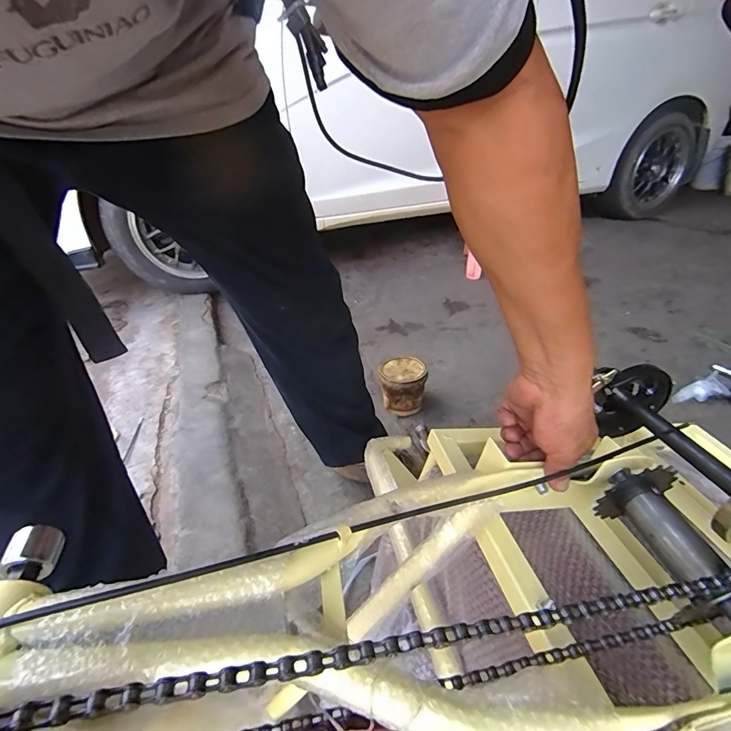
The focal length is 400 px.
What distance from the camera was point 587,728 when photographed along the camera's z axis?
0.730 feet

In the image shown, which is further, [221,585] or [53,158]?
[53,158]

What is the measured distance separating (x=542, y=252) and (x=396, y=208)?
1424mm

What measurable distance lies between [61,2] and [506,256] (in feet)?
0.86

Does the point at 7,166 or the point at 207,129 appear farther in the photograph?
the point at 207,129

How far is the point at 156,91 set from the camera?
0.33 m

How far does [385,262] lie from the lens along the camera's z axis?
2.00m

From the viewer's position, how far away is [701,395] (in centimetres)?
102.6

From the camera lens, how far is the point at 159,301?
1.53 metres

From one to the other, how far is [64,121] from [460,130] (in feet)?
0.99

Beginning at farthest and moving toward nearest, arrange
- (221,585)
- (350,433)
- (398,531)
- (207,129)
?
(350,433) → (398,531) → (207,129) → (221,585)

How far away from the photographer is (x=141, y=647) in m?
0.21

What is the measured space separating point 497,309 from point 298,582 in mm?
1311

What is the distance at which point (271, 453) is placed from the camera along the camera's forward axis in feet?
3.02

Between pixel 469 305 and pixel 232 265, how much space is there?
117.6cm

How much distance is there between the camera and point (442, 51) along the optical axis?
189 millimetres

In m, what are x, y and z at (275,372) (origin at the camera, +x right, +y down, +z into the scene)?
(-0.143, 0.011, 0.630)

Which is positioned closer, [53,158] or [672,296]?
[53,158]

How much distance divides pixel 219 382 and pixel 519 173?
0.99 m

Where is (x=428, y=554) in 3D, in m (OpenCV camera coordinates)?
(0.060, 0.180, 0.381)

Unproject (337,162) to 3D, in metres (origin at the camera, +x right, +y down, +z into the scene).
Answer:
(-0.100, -0.714, 1.393)

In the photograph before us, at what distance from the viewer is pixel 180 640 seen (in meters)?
0.22

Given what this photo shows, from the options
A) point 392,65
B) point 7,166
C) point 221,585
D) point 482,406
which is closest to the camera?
point 392,65
